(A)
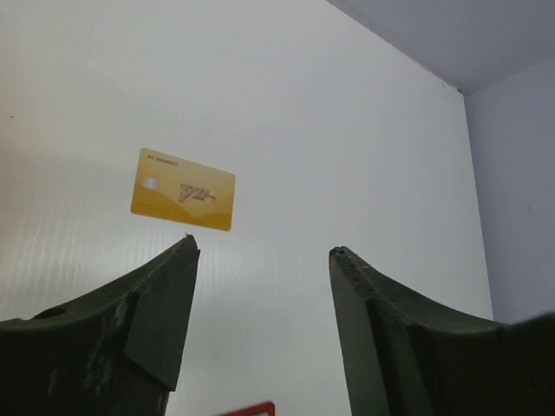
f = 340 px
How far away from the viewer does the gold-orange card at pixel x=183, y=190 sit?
about 277 millimetres
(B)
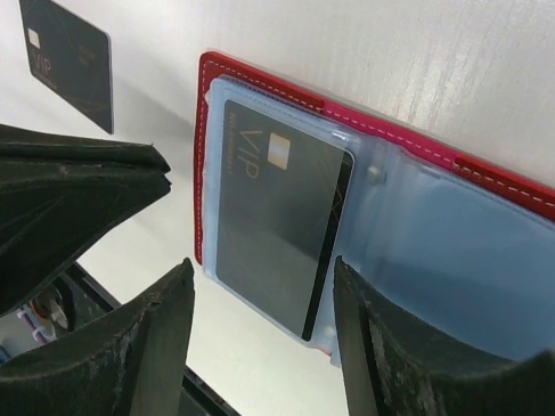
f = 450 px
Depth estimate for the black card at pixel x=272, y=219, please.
about 165 millimetres
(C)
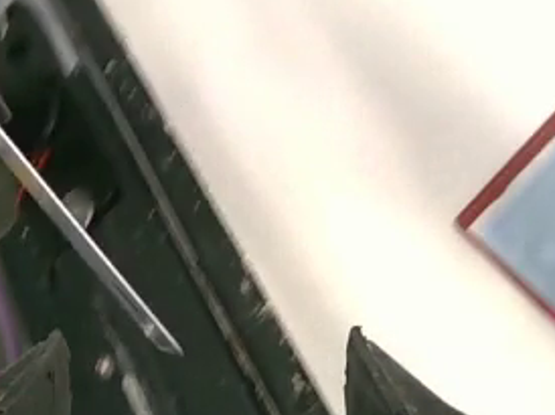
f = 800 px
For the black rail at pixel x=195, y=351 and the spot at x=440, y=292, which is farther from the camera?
the black rail at pixel x=195, y=351
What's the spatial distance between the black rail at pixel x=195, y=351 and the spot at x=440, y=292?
about 143 millimetres
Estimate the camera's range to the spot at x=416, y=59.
about 399 millimetres
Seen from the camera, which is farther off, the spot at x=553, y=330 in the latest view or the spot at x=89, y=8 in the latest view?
the spot at x=89, y=8 in the latest view
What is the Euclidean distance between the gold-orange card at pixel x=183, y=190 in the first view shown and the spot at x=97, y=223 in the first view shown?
about 70 millimetres
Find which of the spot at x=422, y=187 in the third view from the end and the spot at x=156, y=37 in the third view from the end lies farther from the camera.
the spot at x=422, y=187 in the third view from the end
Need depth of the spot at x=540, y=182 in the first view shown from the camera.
about 583 millimetres
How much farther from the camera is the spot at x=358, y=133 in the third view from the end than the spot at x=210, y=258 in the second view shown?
236 millimetres
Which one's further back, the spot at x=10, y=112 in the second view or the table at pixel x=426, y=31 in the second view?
the spot at x=10, y=112 in the second view
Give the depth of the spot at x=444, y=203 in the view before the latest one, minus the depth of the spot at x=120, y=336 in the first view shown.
41 millimetres
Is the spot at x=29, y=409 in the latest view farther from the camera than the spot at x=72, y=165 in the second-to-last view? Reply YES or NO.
NO
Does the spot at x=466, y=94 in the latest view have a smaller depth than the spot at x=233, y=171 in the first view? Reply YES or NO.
NO
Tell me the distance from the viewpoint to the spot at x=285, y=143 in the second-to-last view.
about 147 millimetres
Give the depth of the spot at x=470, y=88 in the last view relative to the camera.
about 380 millimetres
